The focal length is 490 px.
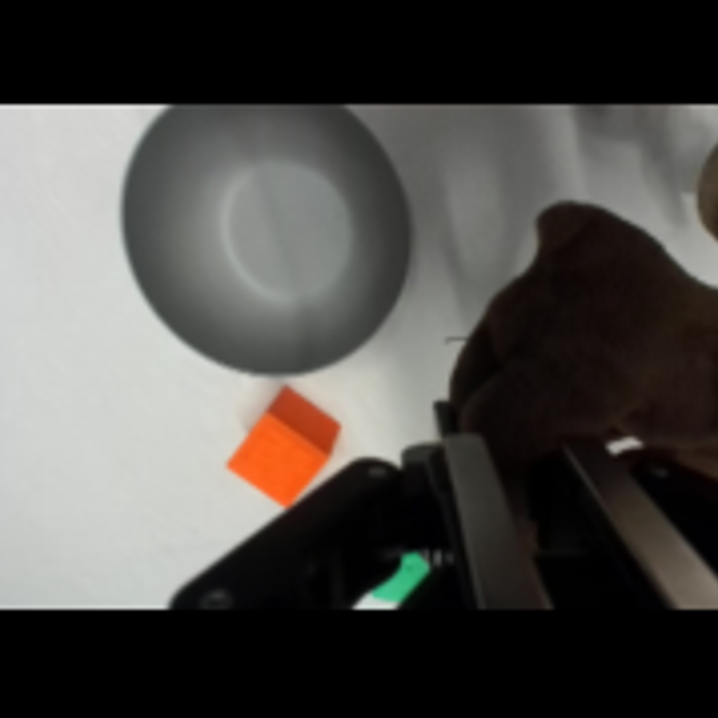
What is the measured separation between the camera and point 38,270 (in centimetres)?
38.3

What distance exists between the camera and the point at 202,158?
32.2cm

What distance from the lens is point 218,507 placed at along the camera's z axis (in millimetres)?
426

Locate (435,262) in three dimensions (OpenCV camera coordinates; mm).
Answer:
(55, -69, 344)

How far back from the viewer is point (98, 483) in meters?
0.433

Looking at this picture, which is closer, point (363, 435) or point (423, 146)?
point (423, 146)

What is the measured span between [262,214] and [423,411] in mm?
188

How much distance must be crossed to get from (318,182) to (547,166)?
0.154 m

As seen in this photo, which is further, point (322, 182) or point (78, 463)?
point (78, 463)

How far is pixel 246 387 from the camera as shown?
390 millimetres

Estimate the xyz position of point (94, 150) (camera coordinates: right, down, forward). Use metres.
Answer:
(-0.185, -0.146, 0.352)

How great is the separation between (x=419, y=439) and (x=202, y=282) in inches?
7.85

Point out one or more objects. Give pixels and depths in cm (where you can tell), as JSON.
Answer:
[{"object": "block", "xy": [282, 447], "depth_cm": 34.5}, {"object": "grey bowl", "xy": [266, 230], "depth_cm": 35.0}, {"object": "deer", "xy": [639, 359]}]

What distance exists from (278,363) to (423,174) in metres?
0.161

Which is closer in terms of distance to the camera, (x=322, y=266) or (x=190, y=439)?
(x=322, y=266)

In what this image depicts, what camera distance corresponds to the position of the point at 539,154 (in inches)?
12.43

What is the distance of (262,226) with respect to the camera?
35.0 cm

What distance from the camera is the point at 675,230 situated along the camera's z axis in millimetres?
318
